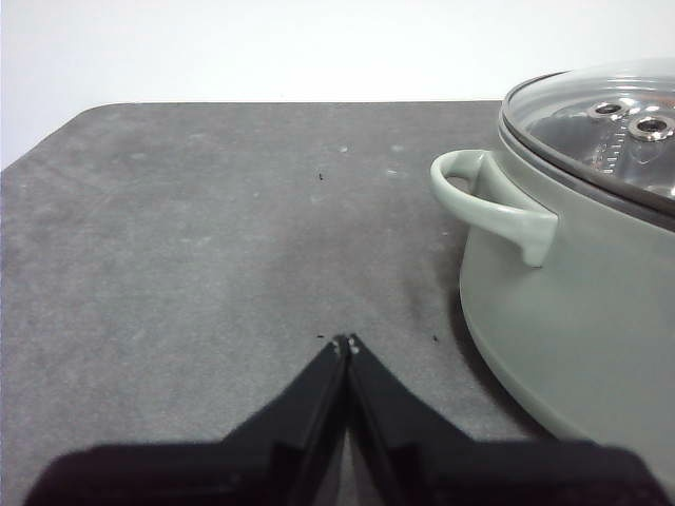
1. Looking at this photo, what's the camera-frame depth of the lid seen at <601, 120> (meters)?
0.287 metres
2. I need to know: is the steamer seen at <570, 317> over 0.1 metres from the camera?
Yes
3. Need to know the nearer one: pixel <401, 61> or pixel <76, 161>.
Pixel <76, 161>
